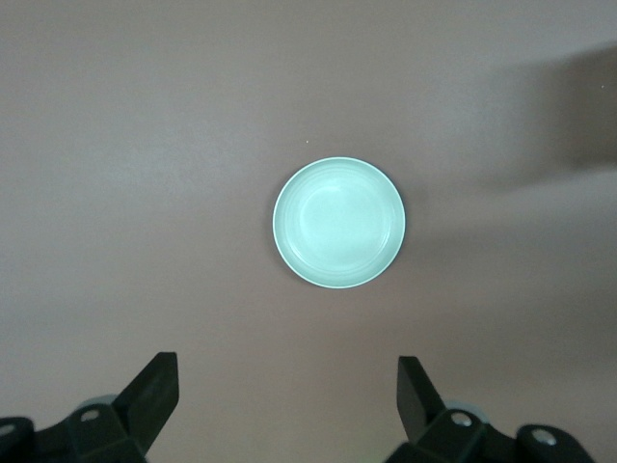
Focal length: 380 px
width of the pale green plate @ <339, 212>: 7.2 inches.
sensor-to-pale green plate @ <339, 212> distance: 21.1 inches.
